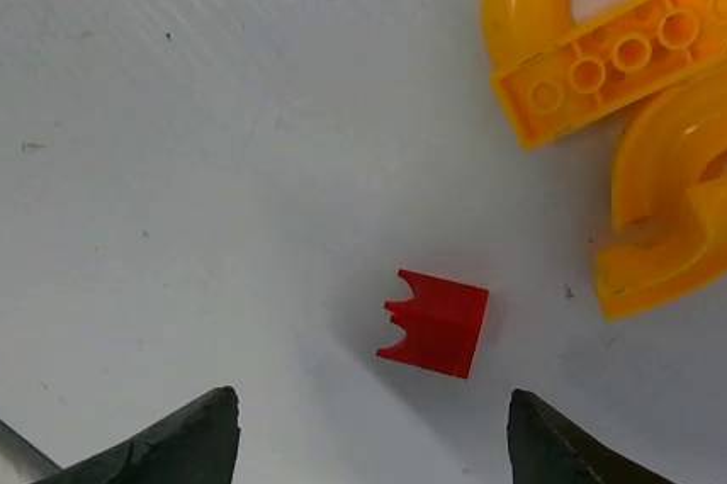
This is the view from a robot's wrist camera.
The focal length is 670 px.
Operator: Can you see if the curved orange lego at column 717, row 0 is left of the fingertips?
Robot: No
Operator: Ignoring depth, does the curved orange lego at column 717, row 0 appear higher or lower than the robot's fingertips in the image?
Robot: Higher
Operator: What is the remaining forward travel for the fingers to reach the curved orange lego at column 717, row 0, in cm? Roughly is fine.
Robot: 3
